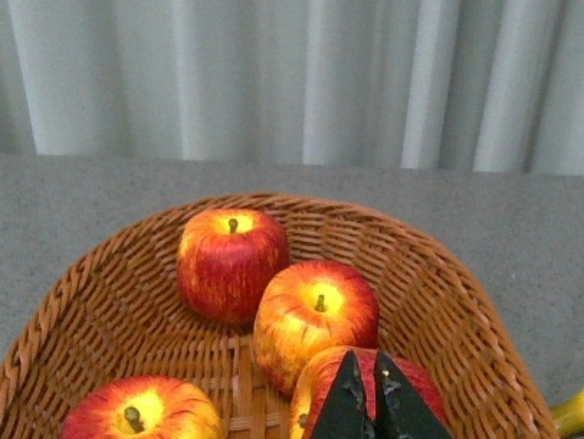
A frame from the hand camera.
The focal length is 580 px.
the spot at pixel x=210, y=123 ↔ the apple basket at x=475, y=302 distance ... 40.1 centimeters
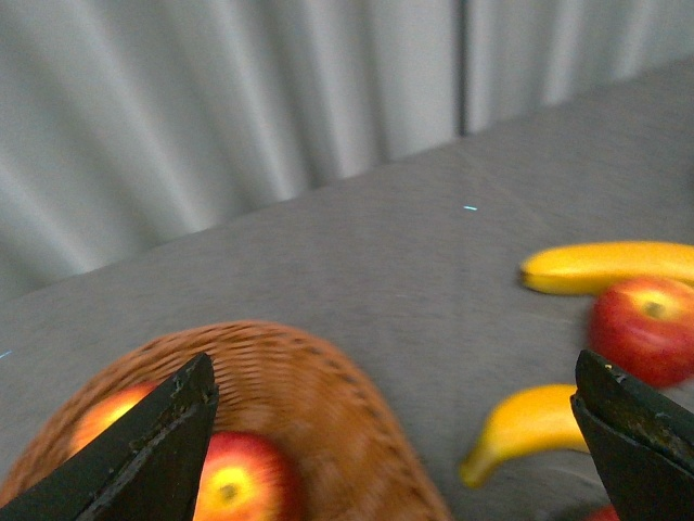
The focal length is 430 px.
the apple at x=233, y=478 ↔ the spot at pixel x=651, y=382 distance ... 25.1 centimeters
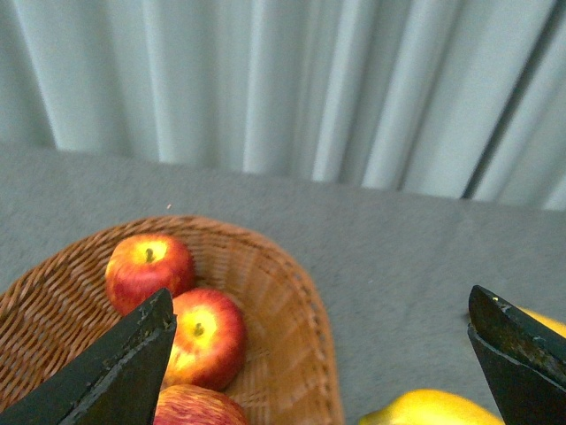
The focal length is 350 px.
the spot at pixel x=471, y=181 ↔ the spot at pixel x=538, y=311 distance ... 24.2 centimeters
